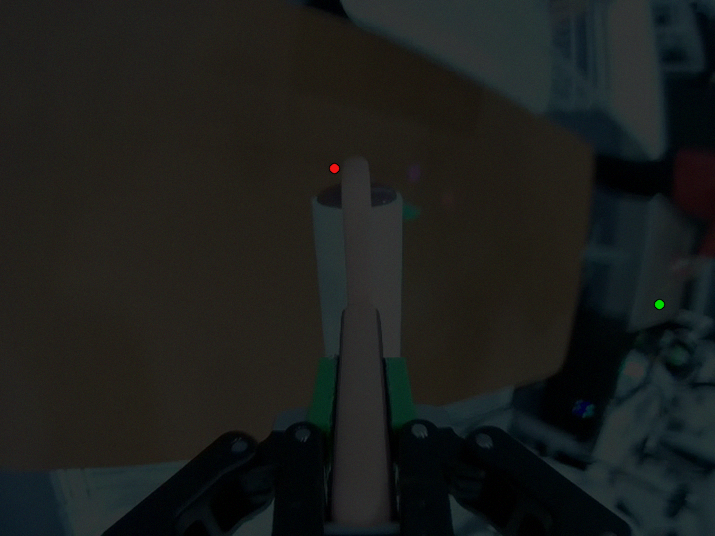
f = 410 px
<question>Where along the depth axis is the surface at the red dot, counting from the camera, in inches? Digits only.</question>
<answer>19.7</answer>
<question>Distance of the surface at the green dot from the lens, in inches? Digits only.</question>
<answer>65.8</answer>
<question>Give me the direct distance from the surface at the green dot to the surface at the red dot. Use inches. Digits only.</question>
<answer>78.4</answer>
